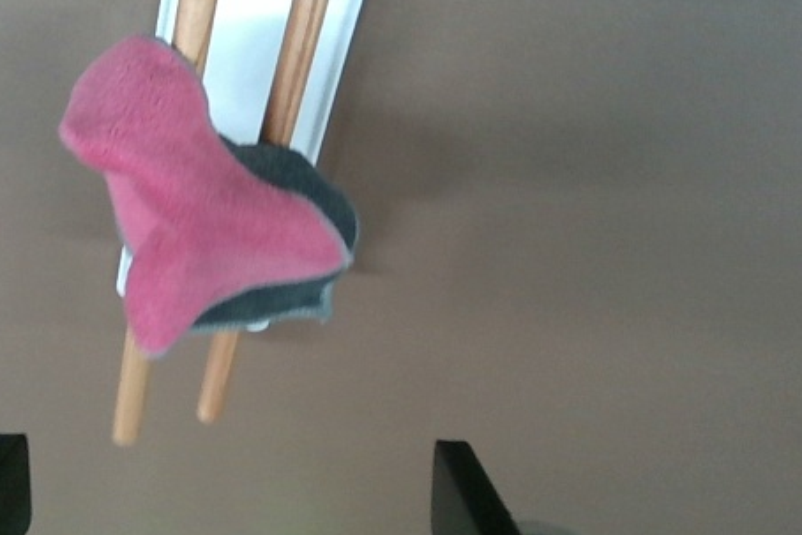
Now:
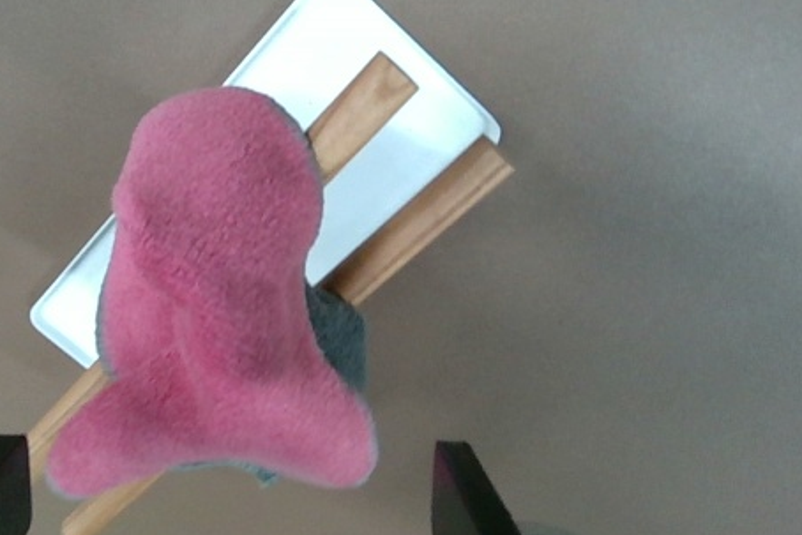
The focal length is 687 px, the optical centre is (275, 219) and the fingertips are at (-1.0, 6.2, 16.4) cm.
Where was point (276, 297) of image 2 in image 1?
[184, 146]
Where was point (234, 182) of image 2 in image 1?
[125, 89]
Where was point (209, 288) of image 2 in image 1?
[128, 154]
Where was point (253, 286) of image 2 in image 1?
[160, 143]
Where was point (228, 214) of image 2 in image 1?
[127, 108]
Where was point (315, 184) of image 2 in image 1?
[186, 69]
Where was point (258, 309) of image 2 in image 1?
[171, 155]
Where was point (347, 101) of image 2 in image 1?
[183, 8]
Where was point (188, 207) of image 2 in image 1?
[100, 115]
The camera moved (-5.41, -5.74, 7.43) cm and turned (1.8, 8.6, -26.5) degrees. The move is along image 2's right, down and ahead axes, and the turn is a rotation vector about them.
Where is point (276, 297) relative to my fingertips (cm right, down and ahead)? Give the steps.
Same point in image 1: (184, 146)
Lens distortion: small
Corrected for the turn = (184, 146) rotated by (-1.8, -8.6, 26.5) degrees = (119, 108)
Shift in y = 108 - 297 = -189 px
Pixels from centre = 108 - 219 = -111 px
Depth = (focal length * move down - pixels from centre * move ahead) / shift = (687 * (-5.74) - (-111) * 7.43) / (-189) = (-3943.38 - (-824.73)) / (-189) = -3118.65 / (-189) = 16.5 cm
Right of the camera = (x - centre x) * depth / focal length = (276 - 275) * 16.5 / 687 = 0.0 cm
Down from the camera = (y - centre y) * depth / focal length = (297 - 219) * 16.5 / 687 = 1.9 cm
Offset = (right, down, depth) - fingertips = (0.0, 1.9, 16.5) - (-1.0, 6.2, 16.4) = (1.0, -4.3, 0.1) cm
Would closing now pinch that exact spot? no
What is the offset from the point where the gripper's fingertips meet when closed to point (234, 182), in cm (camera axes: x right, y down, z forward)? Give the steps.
Same point in image 1: (125, 89)
Lens distortion: small
Corrected for the turn = (125, 89) rotated by (-1.8, -8.6, 26.5) degrees = (90, 27)
Shift in y = 27 - 182 = -155 px
Pixels from centre = 27 - 219 = -192 px
Depth = (focal length * move down - pixels from centre * move ahead) / shift = (687 * (-5.74) - (-192) * 7.43) / (-155) = (-3943.38 - (-1426.56)) / (-155) = -2516.82 / (-155) = 16.2 cm
Right of the camera = (x - centre x) * depth / focal length = (234 - 275) * 16.2 / 687 = -1.0 cm
Down from the camera = (y - centre y) * depth / focal length = (182 - 219) * 16.2 / 687 = -0.9 cm
Offset = (right, down, depth) - fingertips = (-1.0, -0.9, 16.2) - (-1.0, 6.2, 16.4) = (0.0, -7.1, -0.2) cm
Would closing now pinch that exact spot? no
